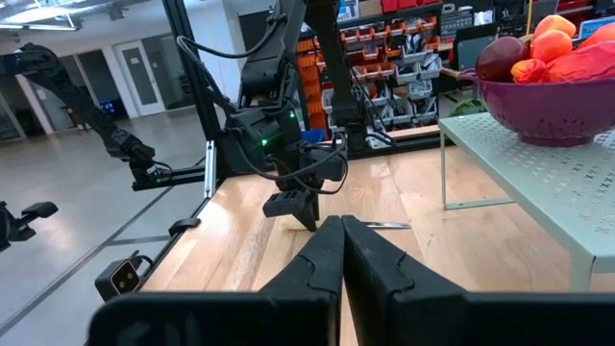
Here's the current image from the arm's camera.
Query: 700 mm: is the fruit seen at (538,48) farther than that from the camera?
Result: Nope.
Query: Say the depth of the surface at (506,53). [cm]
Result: About 30 cm.
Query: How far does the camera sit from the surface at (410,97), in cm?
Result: About 228 cm.
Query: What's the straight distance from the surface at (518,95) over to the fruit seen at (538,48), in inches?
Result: About 2 in.
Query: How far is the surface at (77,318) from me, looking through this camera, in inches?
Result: About 64 in.
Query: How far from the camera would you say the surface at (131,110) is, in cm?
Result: About 473 cm.
